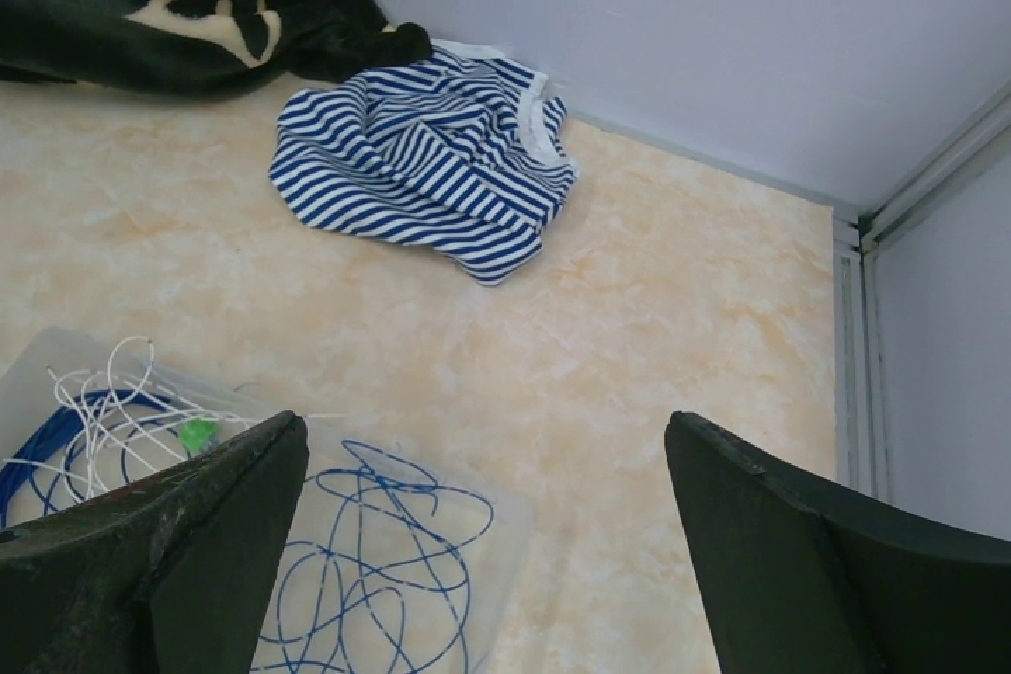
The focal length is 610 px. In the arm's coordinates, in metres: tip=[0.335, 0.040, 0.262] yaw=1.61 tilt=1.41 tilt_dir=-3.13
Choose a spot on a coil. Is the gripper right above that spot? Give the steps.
Coil: at (84, 423)
Going straight down, the gripper lands at: (418, 583)
Error right in the image ~ -0.201 m
Error up in the image ~ 0.081 m
Image right, in the arm's axes = (cos(yaw), sin(yaw)) = (cos(1.61), sin(1.61)) = (-0.039, 0.999)
Image up, in the arm's axes = (-sin(yaw), cos(yaw)) = (-0.999, -0.039)
Move = error right * image right + error up * image up = -0.201 * (-0.039, 0.999) + 0.081 * (-0.999, -0.039) = (-0.073, -0.204) m
Target = tip + move = (0.335, 0.040) + (-0.073, -0.204) = (0.262, -0.164) m
Distance to move = sqrt((-0.073)**2 + (-0.204)**2) = 0.217 m
Lined up (within 0.02 m)? 0.217 >= 0.02, so no
